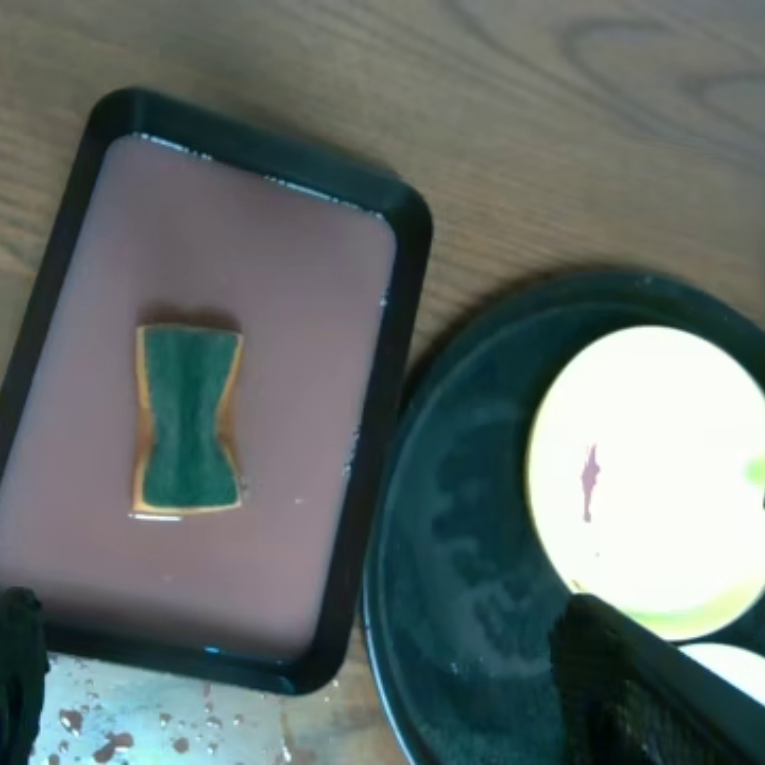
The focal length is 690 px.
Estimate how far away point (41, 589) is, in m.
0.336
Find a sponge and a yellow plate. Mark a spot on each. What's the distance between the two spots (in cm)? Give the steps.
Sponge: pixel (183, 353), depth ≈ 34.8 cm
Yellow plate: pixel (657, 447), depth ≈ 44.1 cm
Difference across the image ≈ 29.3 cm
Depth difference = 44.1 - 34.8 = 9.3 cm
Total distance = √(difference across the image² + depth difference²) = √(29.3² + 9.3²) = 30.7 cm
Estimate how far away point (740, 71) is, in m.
0.513
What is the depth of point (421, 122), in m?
0.434
